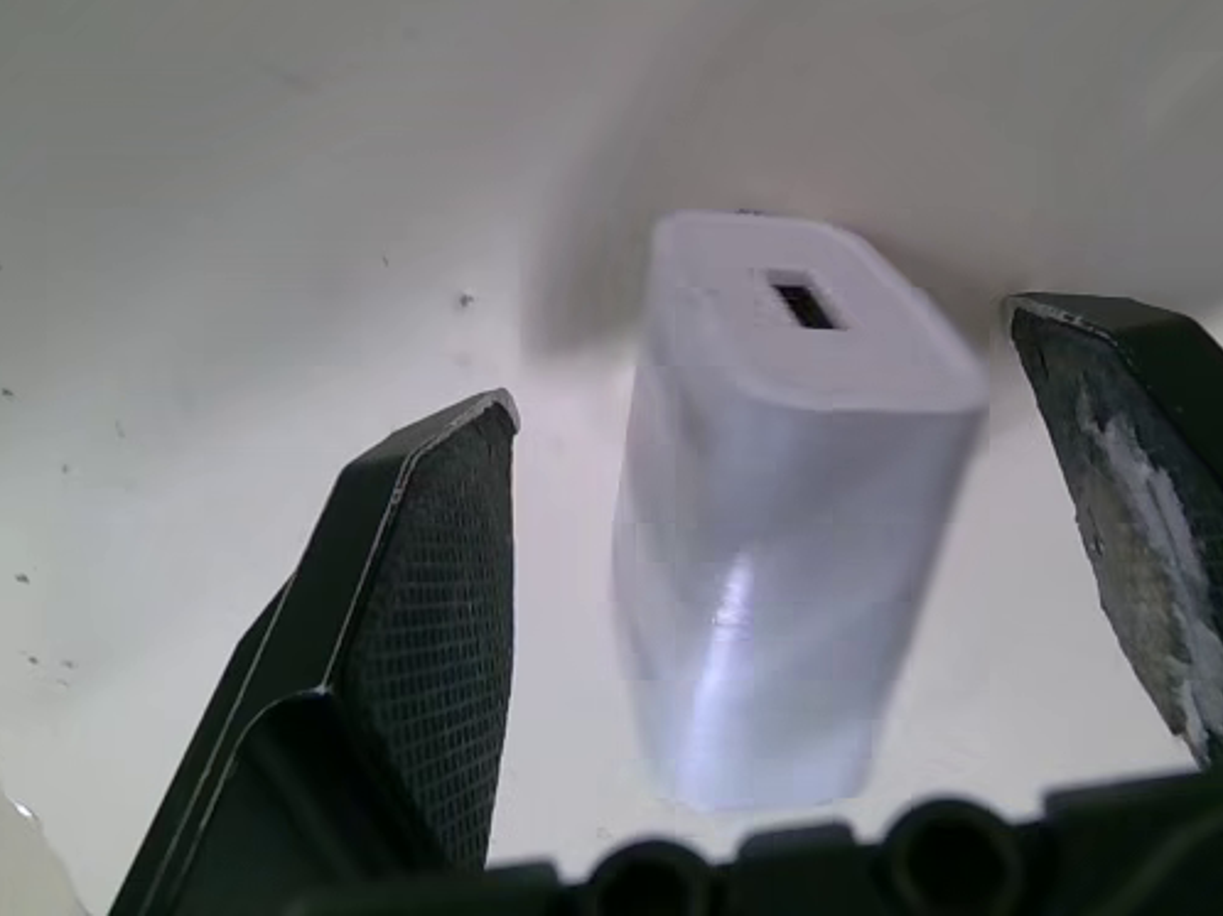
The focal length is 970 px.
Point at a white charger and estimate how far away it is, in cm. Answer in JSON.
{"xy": [784, 521], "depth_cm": 7.8}
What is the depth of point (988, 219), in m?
0.100
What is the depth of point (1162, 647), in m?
0.076
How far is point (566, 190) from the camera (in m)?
0.107
